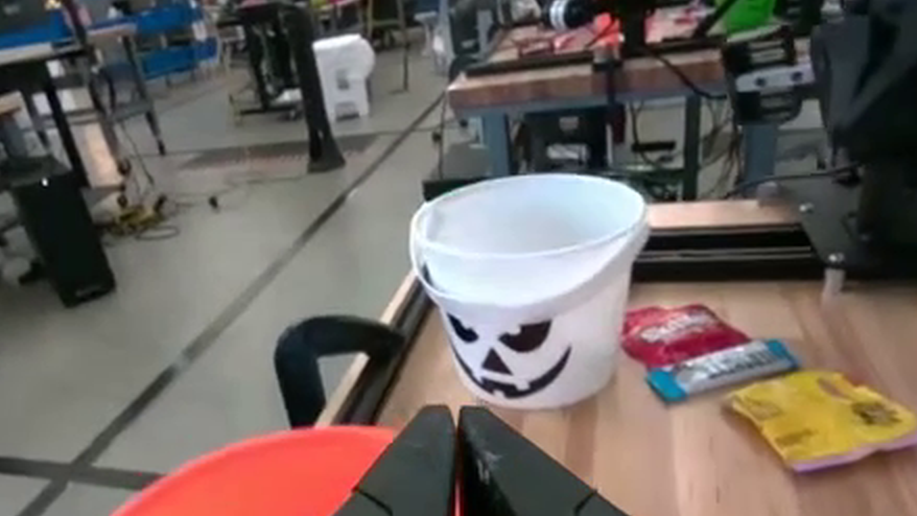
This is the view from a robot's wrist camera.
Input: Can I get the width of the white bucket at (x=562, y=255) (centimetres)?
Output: 12.1 centimetres wide.
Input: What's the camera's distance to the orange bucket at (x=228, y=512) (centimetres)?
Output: It's about 25.9 centimetres away.
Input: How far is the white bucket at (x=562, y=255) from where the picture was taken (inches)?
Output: Around 14.7 inches.
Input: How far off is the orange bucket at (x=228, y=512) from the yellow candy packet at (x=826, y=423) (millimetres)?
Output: It comes to 324 millimetres.
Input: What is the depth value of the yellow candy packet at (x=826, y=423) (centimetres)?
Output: The camera is 37.3 centimetres from the yellow candy packet at (x=826, y=423).
